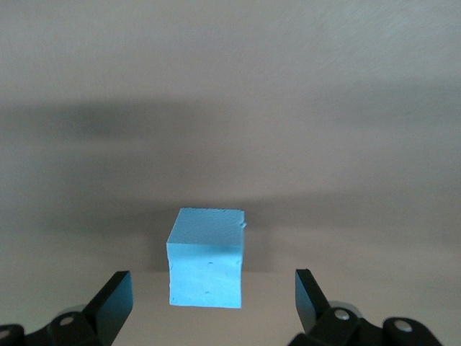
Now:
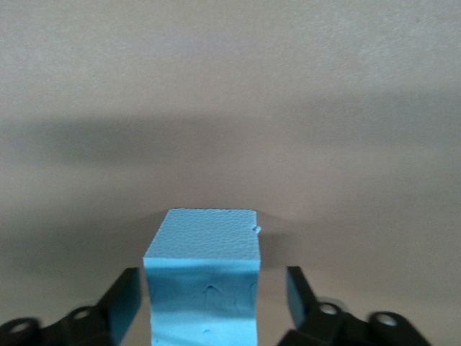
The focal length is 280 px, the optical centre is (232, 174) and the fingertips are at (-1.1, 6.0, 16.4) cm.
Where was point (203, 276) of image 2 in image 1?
[206, 256]
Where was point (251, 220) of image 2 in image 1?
[240, 217]
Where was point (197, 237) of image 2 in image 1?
[201, 229]
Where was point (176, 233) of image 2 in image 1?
[186, 227]
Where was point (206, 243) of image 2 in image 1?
[208, 234]
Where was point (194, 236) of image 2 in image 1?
[199, 228]
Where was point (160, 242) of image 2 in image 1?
[176, 232]
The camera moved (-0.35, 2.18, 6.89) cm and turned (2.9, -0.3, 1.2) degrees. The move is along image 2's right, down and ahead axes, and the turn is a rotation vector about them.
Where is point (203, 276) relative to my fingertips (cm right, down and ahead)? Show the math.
In image 1: (206, 256)
Lens distortion: small
With the camera's turn undone = (206, 256) rotated by (-2.9, 0.3, -1.2) degrees = (209, 272)
Disparity in x = 209 - 203 = 6 px, too small to triangulate
Depth: about 13.5 cm
Right of the camera = (x - centre x) * depth / focal length = (203 - 232) * 13.5 / 280 = -1.4 cm
Down from the camera = (y - centre y) * depth / focal length = (276 - 174) * 13.5 / 280 = 4.9 cm
From the fingertips = (right, down, depth) - fingertips = (-1.4, 4.9, 13.5) - (-1.1, 6.0, 16.4) = (-0.3, -1.1, -2.9) cm
Would closing now pinch that exact spot? maybe
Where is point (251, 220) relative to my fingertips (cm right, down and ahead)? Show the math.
In image 1: (240, 217)
Lens distortion: small, but there's too little parallax to triangulate reliably
Depth: about 17.7 cm
Right of the camera = (x - centre x) * depth / focal length = (251 - 232) * 17.7 / 280 = 1.2 cm
Down from the camera = (y - centre y) * depth / focal length = (220 - 174) * 17.7 / 280 = 2.9 cm
From the fingertips = (right, down, depth) - fingertips = (1.2, 2.9, 17.7) - (-1.1, 6.0, 16.4) = (2.3, -3.1, 1.3) cm
Would closing now pinch that exact spot? no
